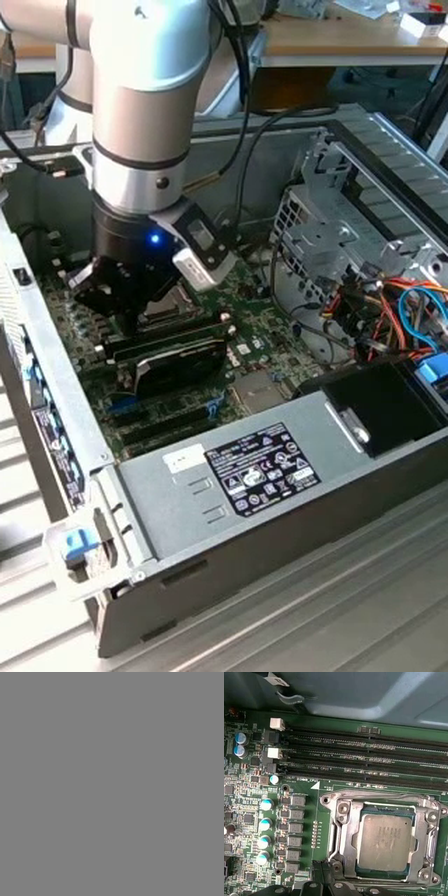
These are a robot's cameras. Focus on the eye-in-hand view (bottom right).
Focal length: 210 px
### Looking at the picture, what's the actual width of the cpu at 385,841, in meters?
0.041m

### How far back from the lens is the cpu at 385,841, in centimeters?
15.8cm

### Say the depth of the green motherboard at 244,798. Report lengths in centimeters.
16.2cm

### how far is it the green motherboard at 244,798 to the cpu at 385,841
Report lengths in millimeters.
114mm

